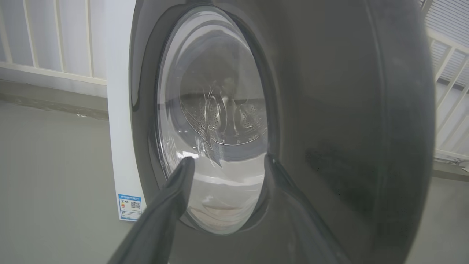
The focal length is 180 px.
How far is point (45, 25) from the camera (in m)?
1.048
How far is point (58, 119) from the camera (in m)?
1.106
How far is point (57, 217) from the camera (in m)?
0.566
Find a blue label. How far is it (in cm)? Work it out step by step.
Location: (129, 206)
Opposite edges: (118, 208), (141, 206)
Size in pixels = √((141 - 118)² + (208 - 206)²) = 23 px
Real size ≈ 7.5 cm
Depth = focal length × real size / size in pixels = 180 × 7.5 / 23 = 58.7 cm
